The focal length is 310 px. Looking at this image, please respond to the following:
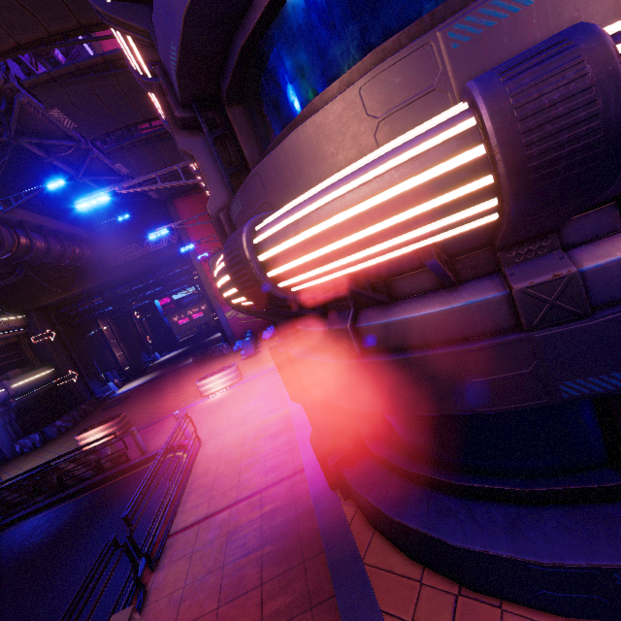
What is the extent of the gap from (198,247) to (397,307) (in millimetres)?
23528

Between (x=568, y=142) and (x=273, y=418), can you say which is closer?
(x=568, y=142)

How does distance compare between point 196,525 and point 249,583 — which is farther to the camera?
point 196,525

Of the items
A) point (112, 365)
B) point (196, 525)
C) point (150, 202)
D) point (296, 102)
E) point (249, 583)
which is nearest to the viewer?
point (296, 102)

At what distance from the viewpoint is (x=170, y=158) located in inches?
696

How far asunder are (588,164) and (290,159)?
7.41 ft

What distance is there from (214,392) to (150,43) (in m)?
14.0

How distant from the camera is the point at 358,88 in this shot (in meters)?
2.46

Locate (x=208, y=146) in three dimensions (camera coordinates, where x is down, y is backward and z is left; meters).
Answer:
(-2.72, -5.13, 1.69)

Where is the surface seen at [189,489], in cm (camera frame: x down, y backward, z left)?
(465, -807, 314)

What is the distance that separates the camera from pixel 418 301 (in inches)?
120

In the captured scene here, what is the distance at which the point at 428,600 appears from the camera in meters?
3.68

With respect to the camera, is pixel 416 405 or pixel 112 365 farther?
pixel 112 365

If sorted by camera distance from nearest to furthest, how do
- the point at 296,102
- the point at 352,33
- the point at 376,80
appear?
1. the point at 376,80
2. the point at 352,33
3. the point at 296,102

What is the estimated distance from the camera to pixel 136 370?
120ft

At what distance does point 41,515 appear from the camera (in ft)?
34.7

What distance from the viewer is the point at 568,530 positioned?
10.3ft

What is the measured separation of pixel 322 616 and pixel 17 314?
99.5 ft

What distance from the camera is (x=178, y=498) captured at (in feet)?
25.4

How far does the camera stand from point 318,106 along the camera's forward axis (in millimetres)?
3174

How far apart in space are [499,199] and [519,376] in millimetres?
1588

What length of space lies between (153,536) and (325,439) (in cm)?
406

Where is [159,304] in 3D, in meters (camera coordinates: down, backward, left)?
(-1.16, -56.94, 27.67)
